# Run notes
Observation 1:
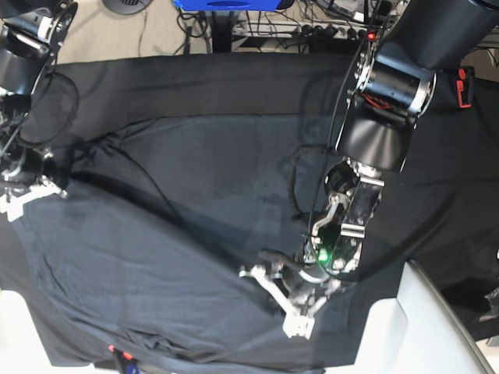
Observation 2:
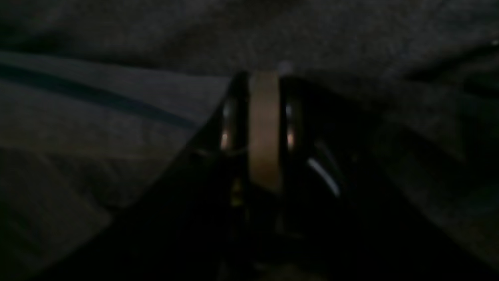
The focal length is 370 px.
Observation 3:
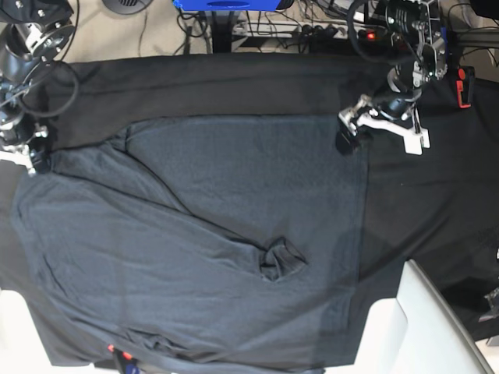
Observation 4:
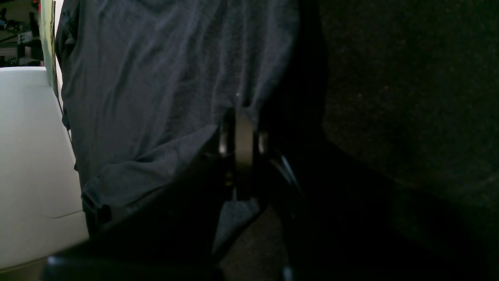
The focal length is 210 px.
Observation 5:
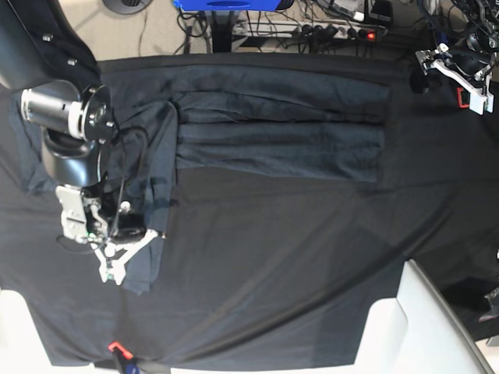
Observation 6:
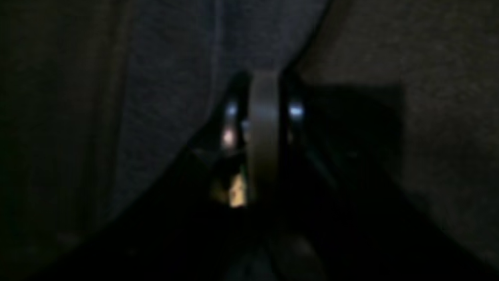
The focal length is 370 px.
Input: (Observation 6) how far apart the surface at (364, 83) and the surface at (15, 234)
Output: Roughly 15.0 centimeters in a straight line.
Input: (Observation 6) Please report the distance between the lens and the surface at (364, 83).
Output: The surface at (364, 83) sits about 11.6 centimeters away.
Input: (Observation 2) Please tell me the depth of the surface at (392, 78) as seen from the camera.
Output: Its depth is about 12.2 centimeters.
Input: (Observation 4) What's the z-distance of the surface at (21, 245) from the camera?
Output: Somewhere near 54.4 centimeters.
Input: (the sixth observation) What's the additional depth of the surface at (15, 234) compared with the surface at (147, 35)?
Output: Just about 2.6 centimeters.
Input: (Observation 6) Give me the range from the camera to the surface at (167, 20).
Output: 12.9 centimeters, roughly.
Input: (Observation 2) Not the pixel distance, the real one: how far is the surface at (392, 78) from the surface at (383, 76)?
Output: Roughly 0.3 centimeters.
